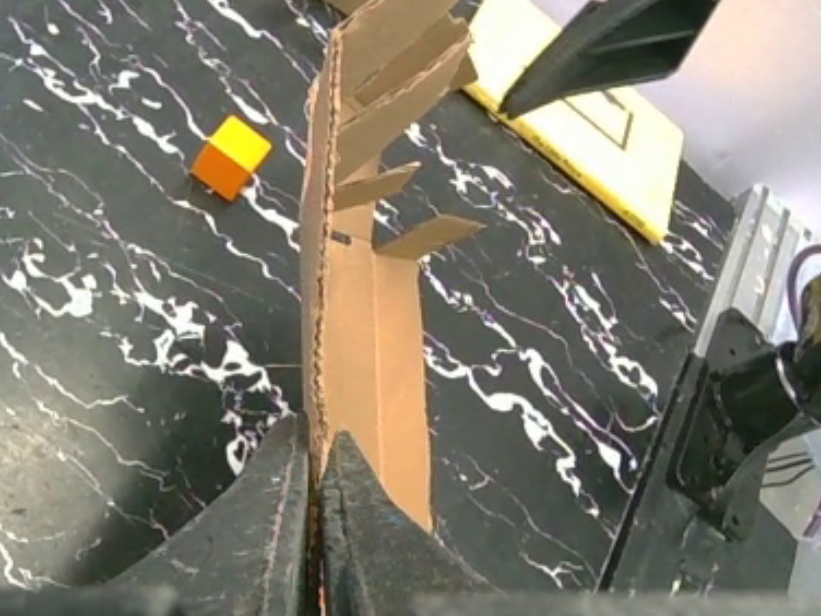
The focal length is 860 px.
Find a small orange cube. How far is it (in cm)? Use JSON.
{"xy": [225, 158], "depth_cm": 46.4}
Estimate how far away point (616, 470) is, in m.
0.54
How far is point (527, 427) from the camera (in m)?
0.52
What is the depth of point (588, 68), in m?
0.34
